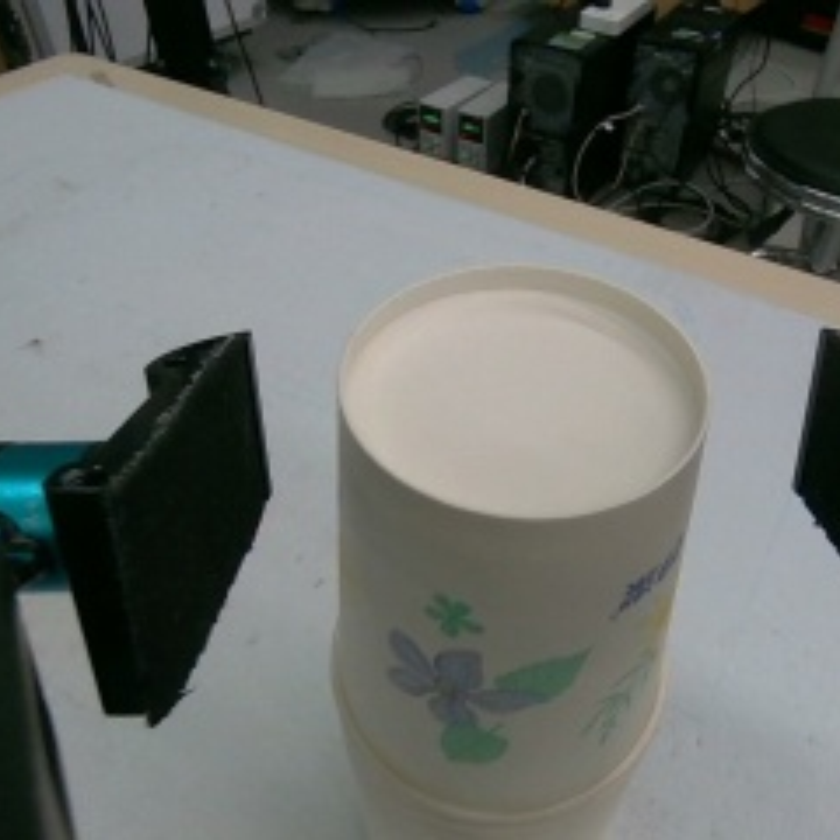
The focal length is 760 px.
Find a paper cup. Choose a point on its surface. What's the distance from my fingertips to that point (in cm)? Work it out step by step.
Where the fingertips would meet: at (532, 463), depth ≈ 11.2 cm
Paper cup: at (526, 400), depth ≈ 11.6 cm
Forward = object depth - fingertip depth = 11.6 - 11.2 = 0.4 cm
Right of the fingertips ≈ -0.1 cm
Down from the fingertips ≈ -0.9 cm
Distance = √(forward² + right² + down²) = √(0.4² + (-0.1)² + (-0.9)²) = 1.0 cm
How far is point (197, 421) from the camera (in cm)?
8.8
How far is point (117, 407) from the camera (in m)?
0.365
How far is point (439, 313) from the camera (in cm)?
12.9
